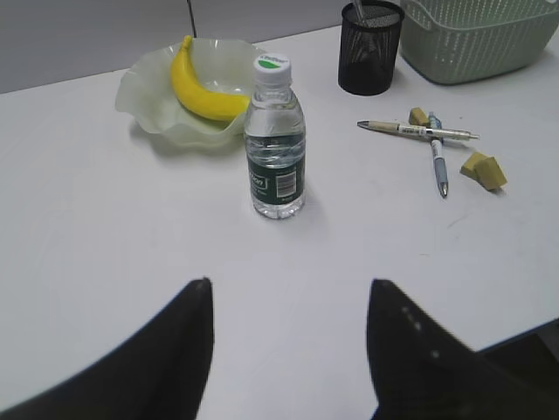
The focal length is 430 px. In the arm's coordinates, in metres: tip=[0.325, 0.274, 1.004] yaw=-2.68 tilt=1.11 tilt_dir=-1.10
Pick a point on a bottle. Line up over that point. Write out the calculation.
Bottle: at (275, 149)
Where the gripper would land: below the image
Error right in the image ~ -0.009 m
Error up in the image ~ 0.235 m
Image right, in the arm's axes = (cos(yaw), sin(yaw)) = (cos(-2.68), sin(-2.68)) = (-0.895, -0.445)
Image up, in the arm's axes = (-sin(yaw), cos(yaw)) = (0.445, -0.895)
Move = error right * image right + error up * image up = -0.009 * (-0.895, -0.445) + 0.235 * (0.445, -0.895) = (0.113, -0.206) m
Target = tip + move = (0.325, 0.274) + (0.113, -0.206) = (0.438, 0.068) m
Distance to move = sqrt(0.113**2 + (-0.206)**2) = 0.235 m
Lined up to begin with (within 0.02 m)? 0.235 >= 0.02, so no
